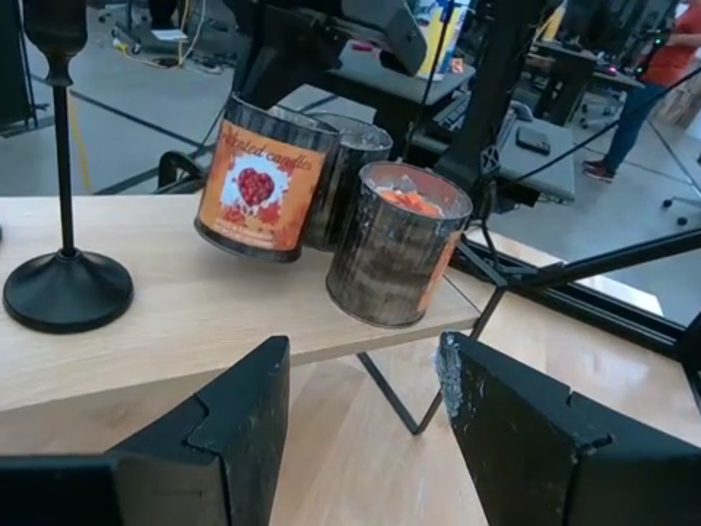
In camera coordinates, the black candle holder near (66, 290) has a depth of 10.3 inches.
